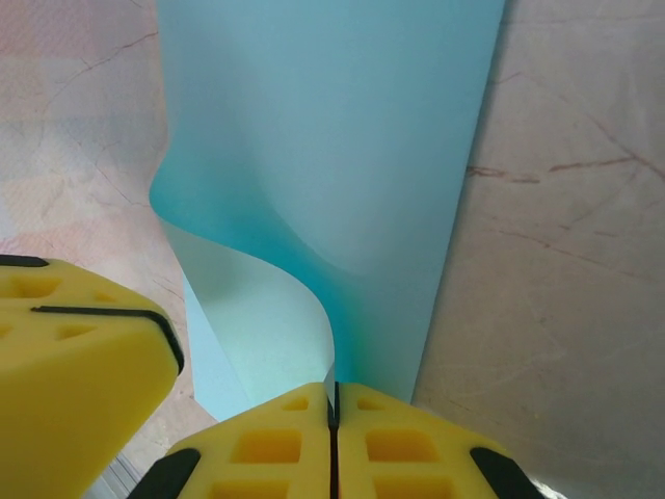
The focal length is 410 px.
In tool coordinates, the vertical delta from the gripper's pointing axis to the turquoise paper @ <324, 114> is sixty millimetres up.
Measured sideways from the fingers, the position of the turquoise paper @ <324, 114> is two millimetres left.
The turquoise paper @ <324, 114> is at a depth of eighty-five millimetres.
